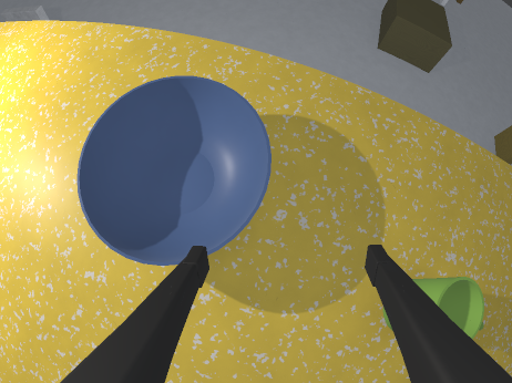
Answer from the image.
Should the hand be moved left or right to match up with the bowl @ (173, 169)?
(a) left
(b) right
a
What is the distance that the fingertips are from pixel (238, 316)?
(a) 16.4 cm
(b) 25.4 cm
a
Where is pixel (460, 251) left-right relative to the gripper fingers, and how far?
(a) 24.4 cm left
(b) 24.4 cm right
b
Quick one: lateral offset from the jaws to pixel (434, 140)?
(a) 22.6 cm right
(b) 22.6 cm left
a
gripper pushed 30 cm where it points... still short of the bowl?
(a) No
(b) Yes
a
For this image, determine the depth of pixel (434, 140).
(a) 37.3 cm
(b) 9.2 cm
(c) 4.6 cm
(d) 18.5 cm
a
Along the approach axis only, how far from the fingertips to pixel (460, 251)?
(a) 25.0 cm
(b) 16.2 cm
b
Vertical misalignment, gripper frame, to the bowl: how much and which way? (in centimetres)
0.7 cm up
